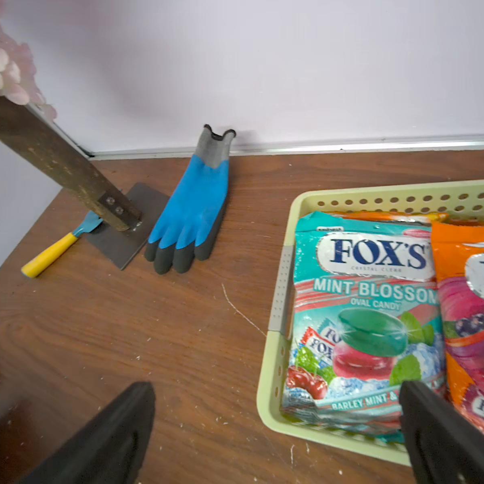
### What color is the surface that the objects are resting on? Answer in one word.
Brown

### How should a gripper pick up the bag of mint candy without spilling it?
Grip it gently by its sealed top edge and lift it straight up so the bag doesn't tear.

### Gripper aimed at the pale yellow-green basket at column 269, row 369, within 1.6 in?
no

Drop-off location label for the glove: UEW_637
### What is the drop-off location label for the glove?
The drop-off location label for the glove is UEW_637.

### i need the depth for the teal packet at column 364, row 318
Use inches. Reply in plain English.
Maybe 8.5 in.

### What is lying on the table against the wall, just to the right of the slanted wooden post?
It is a blue work glove with dark fingertips and a grey cuff.

